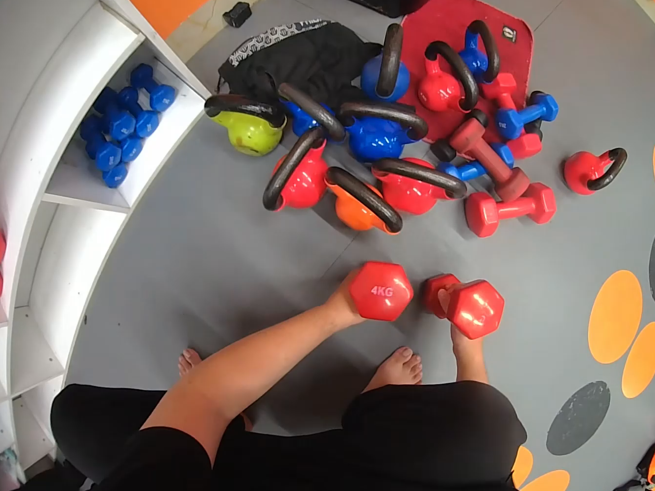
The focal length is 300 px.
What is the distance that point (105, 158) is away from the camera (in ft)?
1.807

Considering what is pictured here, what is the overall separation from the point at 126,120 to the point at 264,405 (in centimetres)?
75.7

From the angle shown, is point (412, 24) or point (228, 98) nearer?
point (228, 98)

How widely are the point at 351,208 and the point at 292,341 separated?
27.4 cm

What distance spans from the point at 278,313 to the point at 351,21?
744mm

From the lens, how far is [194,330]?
0.645 meters

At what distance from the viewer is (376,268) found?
417 mm

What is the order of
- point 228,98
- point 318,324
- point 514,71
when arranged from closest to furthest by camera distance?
point 318,324 < point 228,98 < point 514,71

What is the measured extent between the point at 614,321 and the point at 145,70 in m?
1.525

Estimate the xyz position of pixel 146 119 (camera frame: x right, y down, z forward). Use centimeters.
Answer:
(-46.4, -30.5, 60.5)

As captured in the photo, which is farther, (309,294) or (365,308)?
(309,294)

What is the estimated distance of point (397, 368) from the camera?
1.948 feet

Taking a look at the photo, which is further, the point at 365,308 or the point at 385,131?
the point at 385,131

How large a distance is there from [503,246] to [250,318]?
1.964 ft

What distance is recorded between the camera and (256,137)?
0.555 metres

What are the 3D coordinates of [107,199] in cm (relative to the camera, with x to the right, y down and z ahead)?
(-57.7, -11.2, 62.0)

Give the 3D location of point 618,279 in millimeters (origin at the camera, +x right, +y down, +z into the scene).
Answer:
(777, 99, 522)

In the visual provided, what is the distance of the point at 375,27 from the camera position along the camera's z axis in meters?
0.621

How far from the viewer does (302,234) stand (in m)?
0.623

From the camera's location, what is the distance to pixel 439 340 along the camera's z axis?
61.2 cm

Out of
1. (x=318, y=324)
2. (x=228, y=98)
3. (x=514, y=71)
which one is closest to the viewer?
(x=318, y=324)

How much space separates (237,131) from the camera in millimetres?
553

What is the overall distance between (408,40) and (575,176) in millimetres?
541
